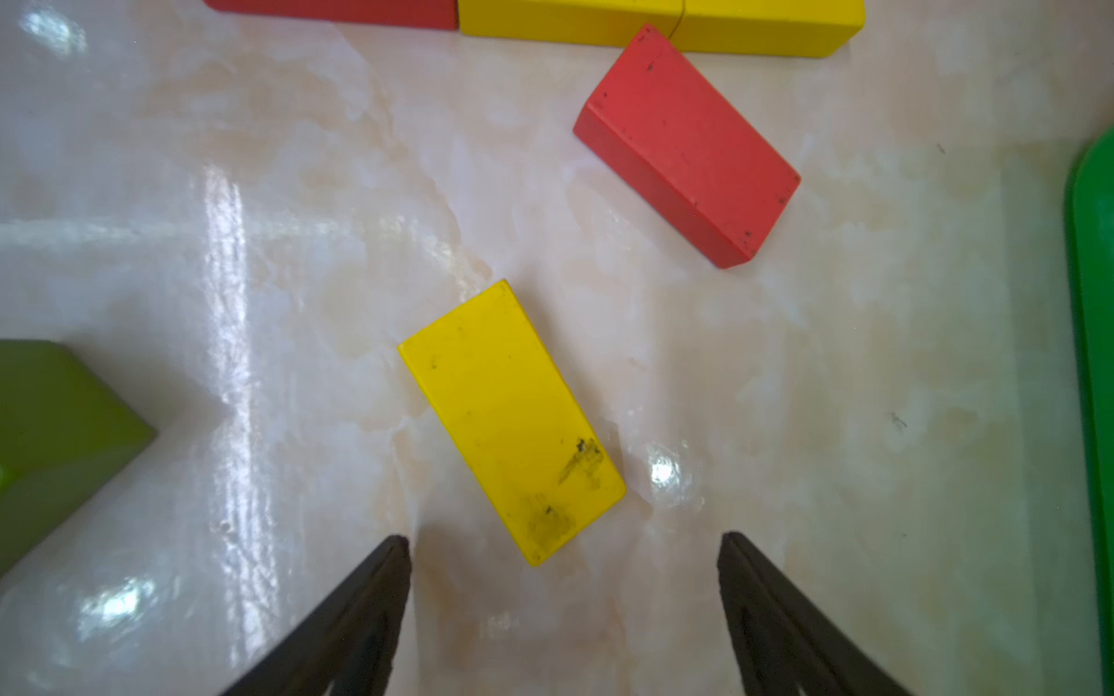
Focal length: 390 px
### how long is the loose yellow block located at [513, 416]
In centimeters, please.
It comes to about 5.8 cm.

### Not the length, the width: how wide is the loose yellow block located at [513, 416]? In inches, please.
Something like 1.1 in.

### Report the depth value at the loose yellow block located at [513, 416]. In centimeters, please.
It's roughly 9.2 cm from the lens.

